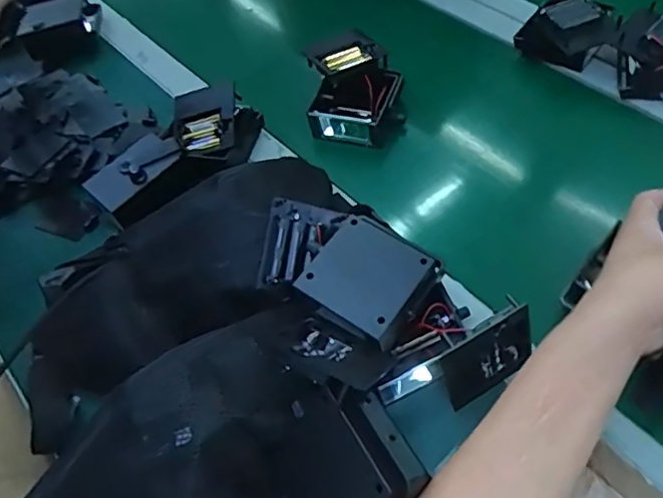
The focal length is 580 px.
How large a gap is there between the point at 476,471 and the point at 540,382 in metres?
0.069

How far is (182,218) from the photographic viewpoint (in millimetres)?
543

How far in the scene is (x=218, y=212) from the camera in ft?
1.735

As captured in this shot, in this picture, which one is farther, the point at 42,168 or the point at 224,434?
the point at 42,168

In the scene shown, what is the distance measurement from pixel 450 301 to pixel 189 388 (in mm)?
215

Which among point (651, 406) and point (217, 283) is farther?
point (217, 283)

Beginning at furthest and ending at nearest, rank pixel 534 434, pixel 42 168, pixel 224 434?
1. pixel 42 168
2. pixel 224 434
3. pixel 534 434

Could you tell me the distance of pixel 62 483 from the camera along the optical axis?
0.439 meters

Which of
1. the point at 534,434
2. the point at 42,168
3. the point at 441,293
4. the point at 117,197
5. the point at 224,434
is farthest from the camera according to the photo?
the point at 42,168

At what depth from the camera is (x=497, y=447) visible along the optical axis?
359 mm

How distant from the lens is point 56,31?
847mm

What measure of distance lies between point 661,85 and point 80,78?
0.718 meters

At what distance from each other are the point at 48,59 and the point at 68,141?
23.1 centimetres

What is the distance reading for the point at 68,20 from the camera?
86.3cm

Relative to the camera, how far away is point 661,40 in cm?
58.0

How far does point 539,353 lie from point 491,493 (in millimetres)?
95

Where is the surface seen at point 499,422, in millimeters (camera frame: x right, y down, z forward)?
(108, 110, 367)

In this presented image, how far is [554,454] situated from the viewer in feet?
1.142

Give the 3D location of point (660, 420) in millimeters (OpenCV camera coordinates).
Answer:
(259, 135, 435)

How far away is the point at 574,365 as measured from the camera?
14.26 inches

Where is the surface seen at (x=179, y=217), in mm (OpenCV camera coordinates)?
(-133, -30, 545)

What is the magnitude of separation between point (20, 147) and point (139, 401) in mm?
436
